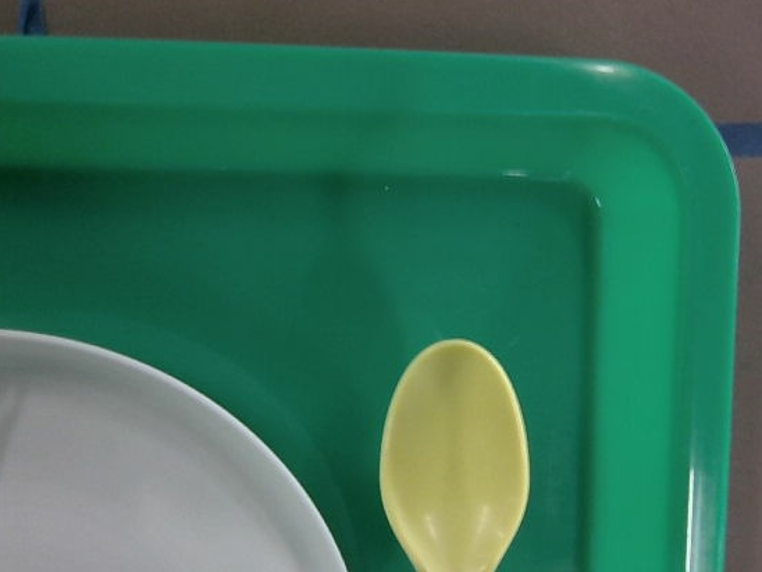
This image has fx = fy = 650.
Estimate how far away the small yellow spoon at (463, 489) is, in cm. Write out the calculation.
True size ≈ 3.4 cm
Edges: (380, 489), (529, 489)
Size in pixels = 529 - 380 = 149 px
Depth = focal length × true size / size in pixels = 650 × 3.4 / 149 = 14.8 cm
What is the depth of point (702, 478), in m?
0.179
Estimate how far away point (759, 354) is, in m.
0.197
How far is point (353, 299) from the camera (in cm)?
18.0
